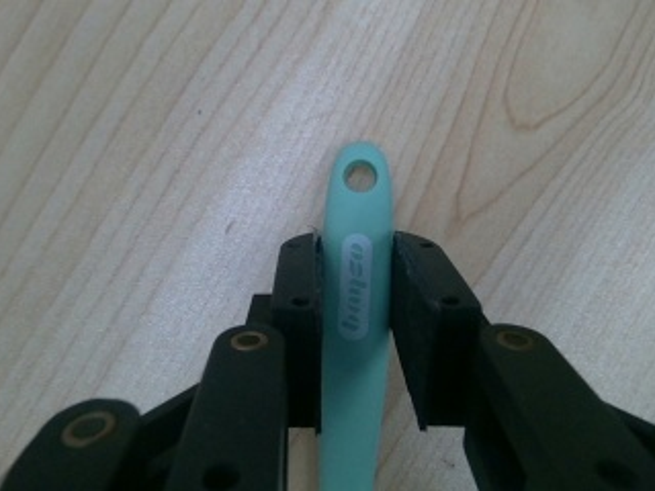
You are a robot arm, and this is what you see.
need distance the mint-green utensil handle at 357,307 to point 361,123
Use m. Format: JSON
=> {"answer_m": 0.049}
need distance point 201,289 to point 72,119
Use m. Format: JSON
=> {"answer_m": 0.054}
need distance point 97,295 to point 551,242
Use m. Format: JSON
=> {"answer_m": 0.115}
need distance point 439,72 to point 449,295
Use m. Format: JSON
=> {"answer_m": 0.066}
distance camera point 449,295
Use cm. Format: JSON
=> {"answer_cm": 7.4}
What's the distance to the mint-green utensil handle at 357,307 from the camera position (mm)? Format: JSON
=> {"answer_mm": 91}
